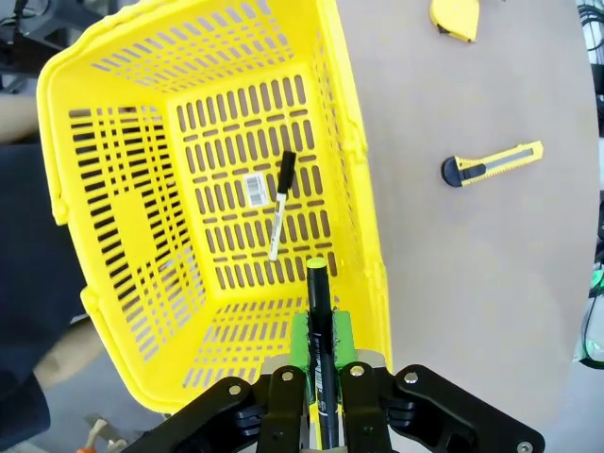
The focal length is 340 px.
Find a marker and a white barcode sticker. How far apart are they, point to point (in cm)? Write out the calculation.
Marker: at (286, 174), depth ≈ 38.5 cm
White barcode sticker: at (255, 181), depth ≈ 40.5 cm
Gap across the image ≈ 3.9 cm
Depth gap = 40.5 − 38.5 = 2.0 cm
Distance = √(gap across the image² + depth gap²) = √(3.9² + 2.0²) = 4.4 cm
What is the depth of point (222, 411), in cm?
8.7
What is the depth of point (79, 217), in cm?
25.7
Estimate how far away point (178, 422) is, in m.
0.080
